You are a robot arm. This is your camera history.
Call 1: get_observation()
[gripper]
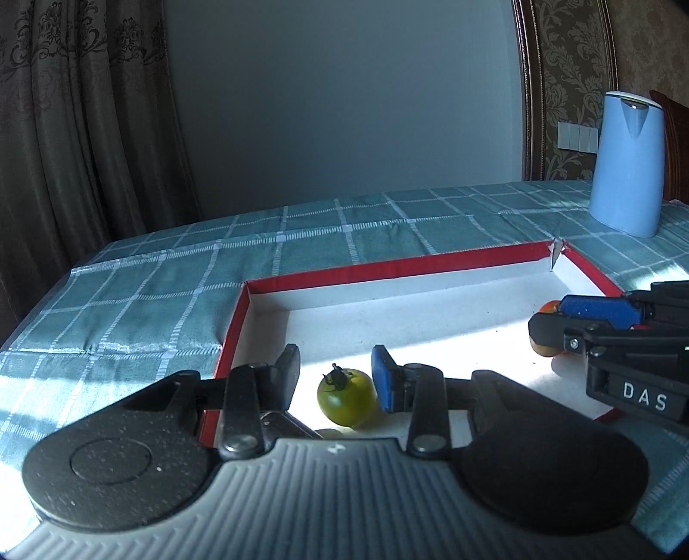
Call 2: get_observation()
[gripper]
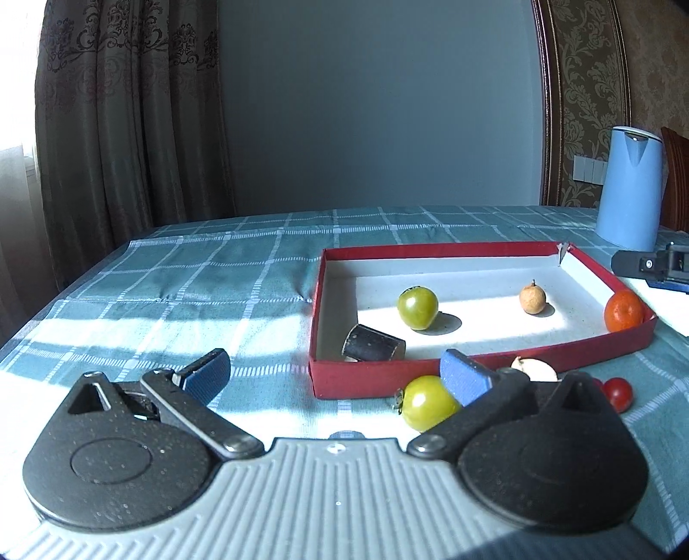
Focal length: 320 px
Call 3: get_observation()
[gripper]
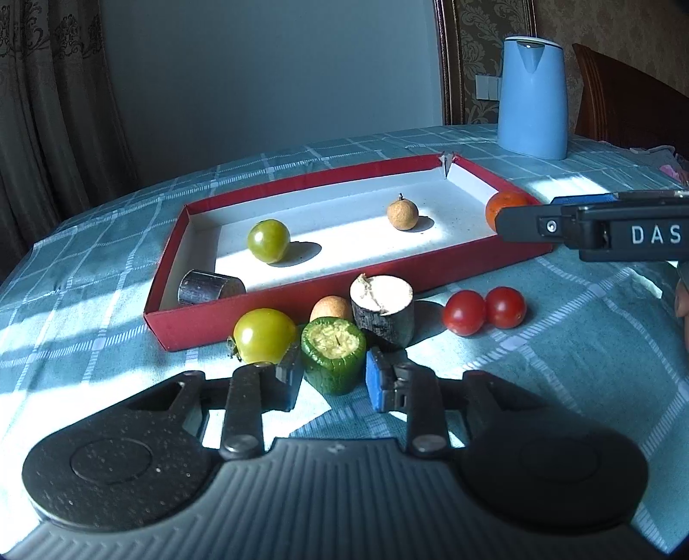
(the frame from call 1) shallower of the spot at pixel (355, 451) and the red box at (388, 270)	the spot at pixel (355, 451)
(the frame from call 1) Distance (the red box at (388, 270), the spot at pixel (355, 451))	22.9 centimeters
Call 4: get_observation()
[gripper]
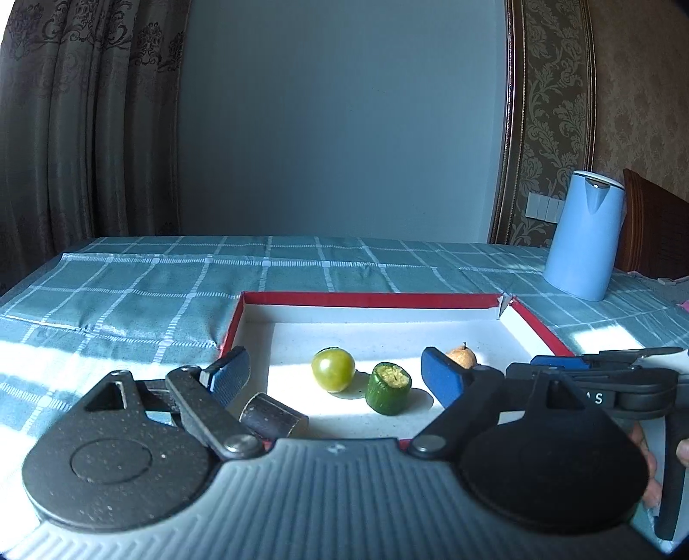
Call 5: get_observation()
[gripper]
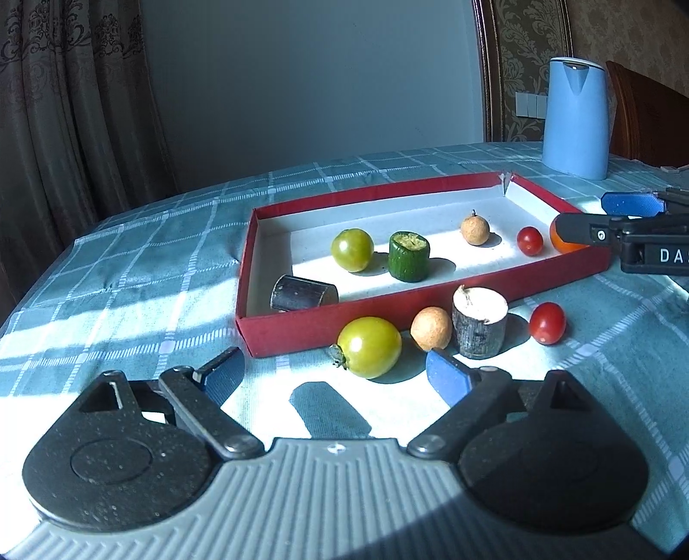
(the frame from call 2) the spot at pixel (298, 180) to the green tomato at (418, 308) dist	105.7 centimeters
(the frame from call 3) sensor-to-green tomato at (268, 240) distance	24.3 centimeters
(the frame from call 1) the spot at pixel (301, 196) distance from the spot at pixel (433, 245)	84.0 centimeters
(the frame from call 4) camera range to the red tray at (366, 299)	34.2 centimeters
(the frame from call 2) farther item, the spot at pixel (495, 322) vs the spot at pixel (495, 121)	the spot at pixel (495, 121)
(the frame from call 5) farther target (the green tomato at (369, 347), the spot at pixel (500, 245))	the spot at pixel (500, 245)
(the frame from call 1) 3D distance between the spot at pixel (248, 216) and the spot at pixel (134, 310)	28.6 centimeters
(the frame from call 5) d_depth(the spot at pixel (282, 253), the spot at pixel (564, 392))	23.3 centimeters
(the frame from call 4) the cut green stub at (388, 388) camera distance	21.8 centimeters
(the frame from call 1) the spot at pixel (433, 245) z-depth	37.1 centimeters
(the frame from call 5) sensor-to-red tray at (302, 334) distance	18.7 centimeters
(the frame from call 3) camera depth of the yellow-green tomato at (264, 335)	15.9 centimeters
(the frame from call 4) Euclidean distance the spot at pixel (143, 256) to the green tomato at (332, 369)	38.8 centimeters
